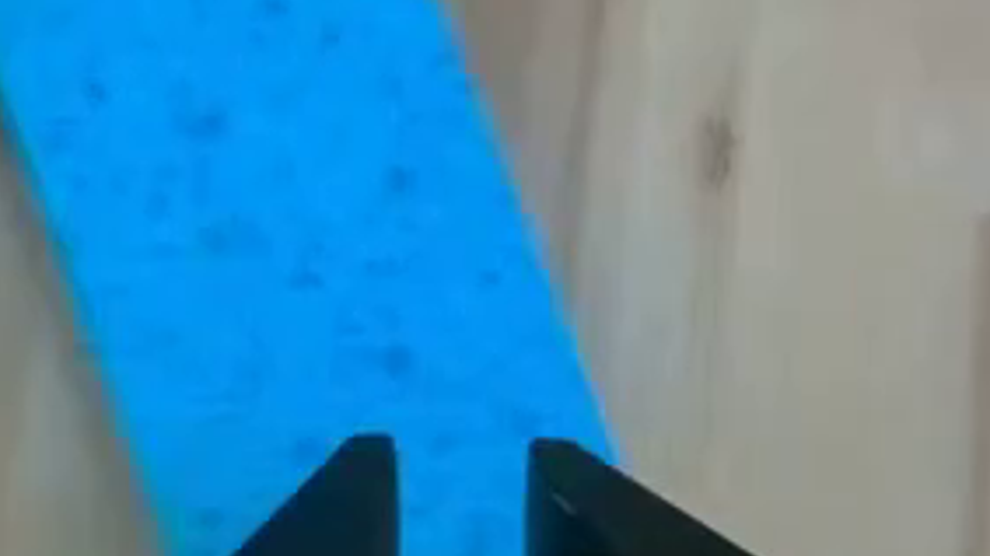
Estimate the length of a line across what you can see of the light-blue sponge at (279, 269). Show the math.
Real size ~ 6.7 cm
Edge pixels: (90, 342), (511, 181)
Size in the image = sqrt((511 - 90)**2 + (342 - 181)**2) = 451 px
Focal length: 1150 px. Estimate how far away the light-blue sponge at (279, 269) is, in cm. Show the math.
Depth = focal length * real size / size in the image = 1150 * 6.7 / 451 = 17.1 cm
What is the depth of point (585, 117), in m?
0.191
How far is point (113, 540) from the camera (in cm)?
18.0
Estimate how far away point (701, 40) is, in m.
0.196
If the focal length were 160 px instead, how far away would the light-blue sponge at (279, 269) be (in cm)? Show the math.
Depth = focal length * real size / size in the image = 160 * 6.7 / 451 = 2.4 cm
